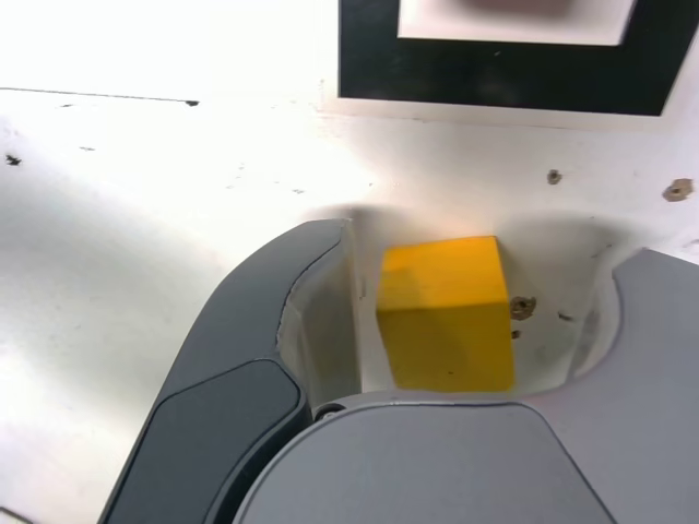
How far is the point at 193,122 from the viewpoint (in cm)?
15.3

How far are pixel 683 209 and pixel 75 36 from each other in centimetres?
21.1

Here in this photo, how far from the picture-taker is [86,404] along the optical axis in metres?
0.272

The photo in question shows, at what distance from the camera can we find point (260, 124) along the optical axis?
14.9cm

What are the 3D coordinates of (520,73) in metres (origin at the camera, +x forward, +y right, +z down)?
(0.126, 0.052, -0.056)

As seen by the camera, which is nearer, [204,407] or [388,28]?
[204,407]

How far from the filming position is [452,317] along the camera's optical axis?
0.126m

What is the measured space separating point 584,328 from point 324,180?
0.116m

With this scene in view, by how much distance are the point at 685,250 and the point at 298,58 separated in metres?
0.146

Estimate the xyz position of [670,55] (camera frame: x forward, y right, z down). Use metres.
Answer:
(0.117, 0.090, -0.057)

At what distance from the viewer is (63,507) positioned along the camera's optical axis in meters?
0.372

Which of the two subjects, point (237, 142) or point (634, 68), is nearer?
point (634, 68)

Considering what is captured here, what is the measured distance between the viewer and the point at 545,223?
0.150 m

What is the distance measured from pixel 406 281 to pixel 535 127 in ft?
0.207

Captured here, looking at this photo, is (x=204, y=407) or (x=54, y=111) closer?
(x=204, y=407)

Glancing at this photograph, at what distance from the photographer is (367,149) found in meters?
0.147

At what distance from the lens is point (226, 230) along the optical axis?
17.6 centimetres

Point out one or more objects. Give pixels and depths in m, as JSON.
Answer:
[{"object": "yellow cube", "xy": [449, 313], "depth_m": 0.126}]
